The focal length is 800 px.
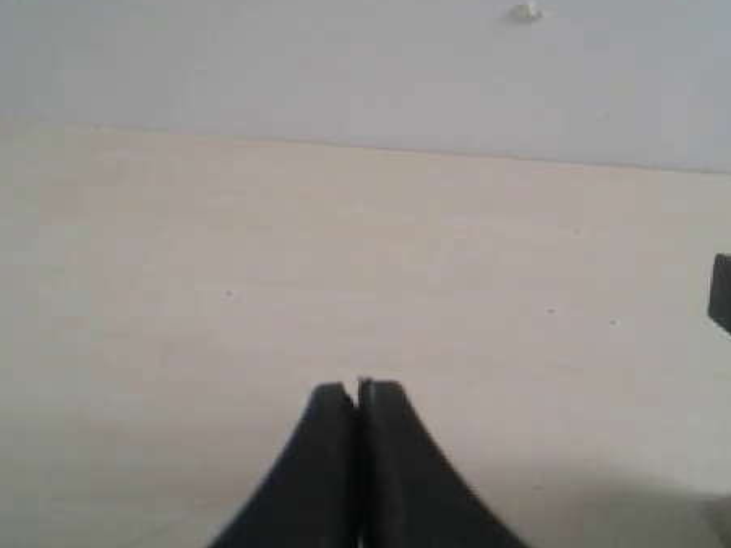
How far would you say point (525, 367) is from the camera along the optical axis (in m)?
0.453

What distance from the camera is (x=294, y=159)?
65.2 centimetres

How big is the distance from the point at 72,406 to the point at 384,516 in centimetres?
34.8

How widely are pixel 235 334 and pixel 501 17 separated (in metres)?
0.332

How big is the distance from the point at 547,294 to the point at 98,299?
10.96 inches

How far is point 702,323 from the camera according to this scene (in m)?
0.504

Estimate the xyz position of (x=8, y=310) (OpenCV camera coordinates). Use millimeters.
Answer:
(-203, 21, 455)

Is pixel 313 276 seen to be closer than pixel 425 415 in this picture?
No

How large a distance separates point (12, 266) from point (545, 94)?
423 millimetres

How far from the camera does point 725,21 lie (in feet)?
2.007

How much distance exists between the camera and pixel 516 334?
47.8cm

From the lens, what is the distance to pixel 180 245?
527 millimetres

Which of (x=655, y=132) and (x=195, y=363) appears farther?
(x=655, y=132)

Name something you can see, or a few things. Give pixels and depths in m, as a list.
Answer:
- pale wood counter (158, 297): 0.477 m

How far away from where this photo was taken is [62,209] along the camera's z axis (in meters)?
0.552

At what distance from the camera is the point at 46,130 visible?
0.656 meters

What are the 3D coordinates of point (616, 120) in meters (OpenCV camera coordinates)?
(0.209, -0.128, 0.665)
